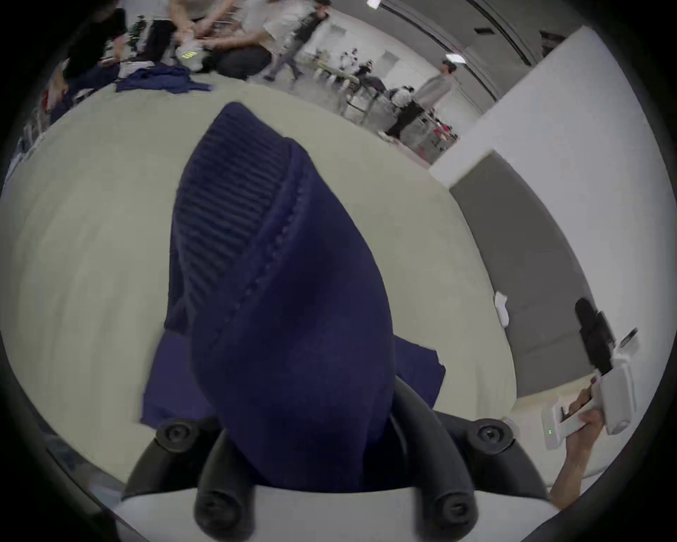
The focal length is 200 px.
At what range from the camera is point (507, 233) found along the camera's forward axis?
0.638 meters

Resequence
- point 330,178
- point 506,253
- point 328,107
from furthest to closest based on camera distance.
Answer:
point 328,107
point 506,253
point 330,178

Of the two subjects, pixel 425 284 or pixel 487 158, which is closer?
pixel 425 284

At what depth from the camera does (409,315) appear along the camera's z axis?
1.065 ft

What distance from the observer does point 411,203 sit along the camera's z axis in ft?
1.834

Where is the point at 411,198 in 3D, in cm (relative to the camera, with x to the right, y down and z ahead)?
(23.0, -23.3, 58.2)

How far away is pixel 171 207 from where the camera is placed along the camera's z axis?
0.200m

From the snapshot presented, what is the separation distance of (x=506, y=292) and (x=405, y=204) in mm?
538

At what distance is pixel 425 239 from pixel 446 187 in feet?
2.510

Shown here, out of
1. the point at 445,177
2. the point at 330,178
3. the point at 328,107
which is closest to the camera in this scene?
the point at 330,178

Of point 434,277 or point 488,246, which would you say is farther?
point 488,246

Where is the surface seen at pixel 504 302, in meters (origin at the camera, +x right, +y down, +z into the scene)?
(0.610, 0.112, 0.570)

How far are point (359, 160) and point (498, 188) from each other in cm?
71.3

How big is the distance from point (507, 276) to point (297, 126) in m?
0.905

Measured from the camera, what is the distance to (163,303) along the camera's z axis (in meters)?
0.156

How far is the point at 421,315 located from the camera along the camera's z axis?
0.341 metres

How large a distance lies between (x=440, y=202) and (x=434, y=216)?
0.657 feet

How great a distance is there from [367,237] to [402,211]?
0.641 feet

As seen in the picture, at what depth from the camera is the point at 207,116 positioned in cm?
31.7

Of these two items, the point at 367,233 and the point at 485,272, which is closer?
the point at 367,233

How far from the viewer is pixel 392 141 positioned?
2.724 metres

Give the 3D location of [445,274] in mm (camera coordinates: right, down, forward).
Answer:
(271, 7, 464)

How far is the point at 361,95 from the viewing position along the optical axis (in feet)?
6.825
